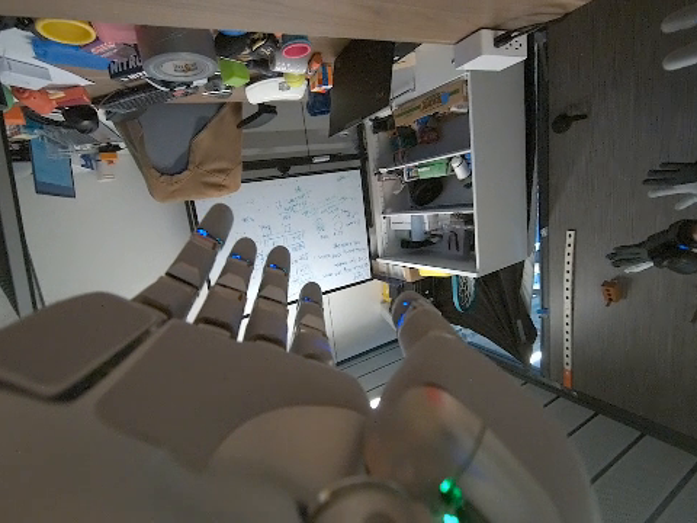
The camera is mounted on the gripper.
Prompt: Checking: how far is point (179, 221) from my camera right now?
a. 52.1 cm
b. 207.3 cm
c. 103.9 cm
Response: b

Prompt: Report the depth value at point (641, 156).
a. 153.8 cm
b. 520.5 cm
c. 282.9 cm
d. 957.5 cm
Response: a

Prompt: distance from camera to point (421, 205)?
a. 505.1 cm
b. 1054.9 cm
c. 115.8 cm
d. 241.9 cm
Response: d

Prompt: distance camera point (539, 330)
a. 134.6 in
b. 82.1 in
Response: b

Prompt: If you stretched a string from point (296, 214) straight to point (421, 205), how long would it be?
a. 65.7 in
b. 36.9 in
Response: b

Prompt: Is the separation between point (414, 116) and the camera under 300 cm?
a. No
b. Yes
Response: b

